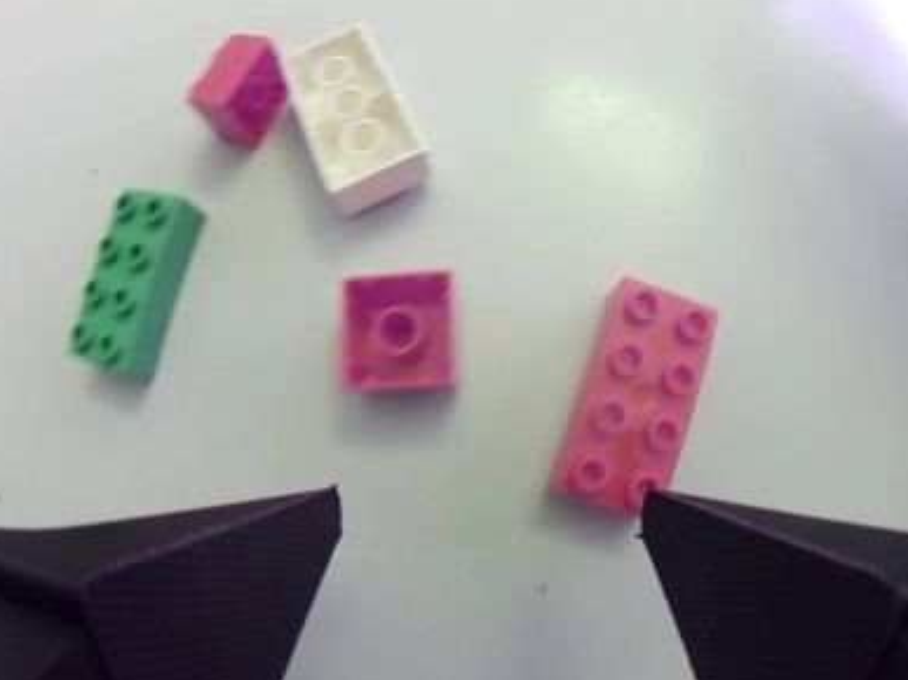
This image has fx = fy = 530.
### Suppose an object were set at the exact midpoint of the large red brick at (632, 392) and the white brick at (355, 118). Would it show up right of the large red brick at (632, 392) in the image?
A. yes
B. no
B

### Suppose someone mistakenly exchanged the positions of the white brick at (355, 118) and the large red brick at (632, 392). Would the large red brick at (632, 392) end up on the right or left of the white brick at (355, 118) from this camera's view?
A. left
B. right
A

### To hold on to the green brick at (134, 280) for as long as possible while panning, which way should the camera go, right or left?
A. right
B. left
B

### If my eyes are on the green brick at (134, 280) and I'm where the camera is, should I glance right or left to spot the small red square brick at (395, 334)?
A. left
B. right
B

